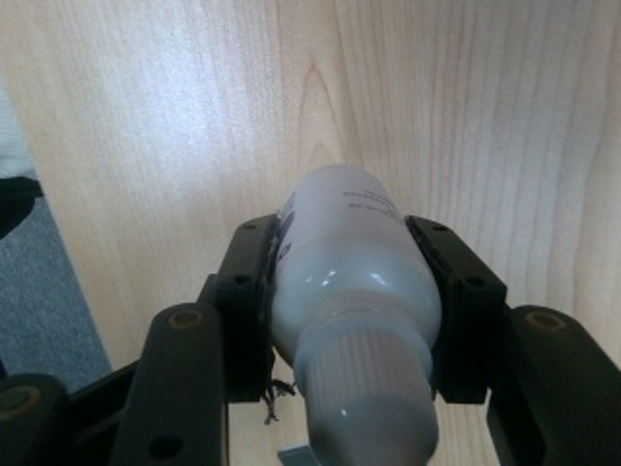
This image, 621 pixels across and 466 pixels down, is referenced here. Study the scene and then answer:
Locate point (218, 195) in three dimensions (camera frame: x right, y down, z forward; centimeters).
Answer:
(-4.1, -1.7, 18.4)

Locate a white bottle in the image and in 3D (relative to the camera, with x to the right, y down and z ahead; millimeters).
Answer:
(352,282), at (7, 9, 76)

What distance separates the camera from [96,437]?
0.062m

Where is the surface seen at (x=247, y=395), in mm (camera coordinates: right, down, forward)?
(-12, 32, 82)

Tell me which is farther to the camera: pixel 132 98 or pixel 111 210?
pixel 111 210

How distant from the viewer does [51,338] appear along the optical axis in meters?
0.972

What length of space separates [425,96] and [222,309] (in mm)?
128

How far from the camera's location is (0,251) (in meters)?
0.862

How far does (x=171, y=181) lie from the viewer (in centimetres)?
18.2

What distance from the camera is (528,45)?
0.160 meters

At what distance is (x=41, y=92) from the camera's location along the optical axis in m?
0.166

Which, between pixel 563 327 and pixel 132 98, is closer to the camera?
pixel 563 327

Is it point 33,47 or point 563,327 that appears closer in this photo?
point 563,327

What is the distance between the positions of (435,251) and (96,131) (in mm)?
150

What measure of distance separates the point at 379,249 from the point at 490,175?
124 mm

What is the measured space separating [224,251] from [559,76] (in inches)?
6.13

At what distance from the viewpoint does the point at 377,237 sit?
0.263 ft

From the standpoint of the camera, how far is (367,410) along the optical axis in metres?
0.061
